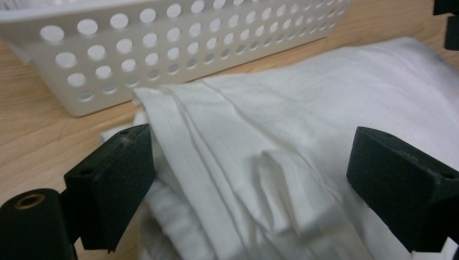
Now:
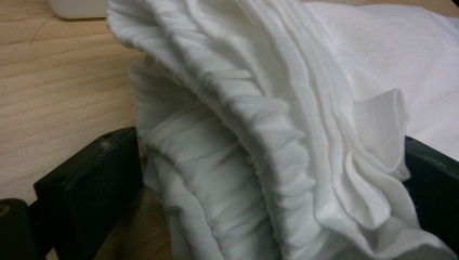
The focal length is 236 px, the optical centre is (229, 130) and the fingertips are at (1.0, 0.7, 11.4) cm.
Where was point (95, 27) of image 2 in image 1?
[101, 117]
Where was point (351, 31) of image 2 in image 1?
[295, 87]
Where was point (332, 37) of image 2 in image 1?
[280, 91]
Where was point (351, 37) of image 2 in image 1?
[295, 90]
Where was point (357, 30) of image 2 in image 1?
[300, 86]
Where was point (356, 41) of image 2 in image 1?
[299, 93]
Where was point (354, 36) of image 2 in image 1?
[298, 89]
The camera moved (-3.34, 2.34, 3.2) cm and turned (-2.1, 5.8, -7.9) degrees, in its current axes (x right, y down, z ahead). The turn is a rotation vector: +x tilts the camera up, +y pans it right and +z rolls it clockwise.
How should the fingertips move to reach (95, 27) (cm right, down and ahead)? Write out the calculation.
In image 1: (101, 117)
Lens distortion: small
With the camera's turn undone = (101, 117) rotated by (2.1, -5.8, 7.9) degrees = (72, 87)
Parallax in y = 87 - 27 = 60 px
Pixels from centre = 87 - 130 = -43 px
Depth = (focal length × move down - pixels from centre × move ahead) / parallax = (236 × 2.34 - (-43) × 3.2) / 60 = (552.24 - (-137.6)) / 60 = 689.84 / 60 = 11.5 cm
Right of the camera = (x - centre x) × depth / focal length = (95 - 229) × 11.5 / 236 = -6.5 cm
Down from the camera = (y - centre y) × depth / focal length = (27 - 130) × 11.5 / 236 = -5.0 cm
From the fingertips = (right, down, depth) - fingertips = (-6.5, -5.0, 11.5) - (1.0, 0.7, 11.4) = (-7.5, -5.7, 0.1) cm
Between the fingers? no
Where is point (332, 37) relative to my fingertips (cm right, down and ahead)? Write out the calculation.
In image 1: (280, 91)
Lens distortion: small
With the camera's turn undone = (280, 91) rotated by (2.1, -5.8, 7.9) degrees = (261, 89)
Parallax in x = 261 - 332 = -71 px
Pixels from centre = 261 - 229 = 32 px
Depth = (focal length × move right - pixels from centre × move ahead) / parallax = (236 × (-3.34) - 32 × 3.2) / (-71) = (-788.24 - 102.4) / (-71) = -890.64 / (-71) = 12.5 cm
Right of the camera = (x - centre x) × depth / focal length = (332 - 229) × 12.5 / 236 = 5.5 cm
Down from the camera = (y - centre y) × depth / focal length = (37 - 130) × 12.5 / 236 = -4.9 cm
From the fingertips = (right, down, depth) - fingertips = (5.5, -4.9, 12.5) - (1.0, 0.7, 11.4) = (4.5, -5.6, 1.1) cm
Between the fingers? no
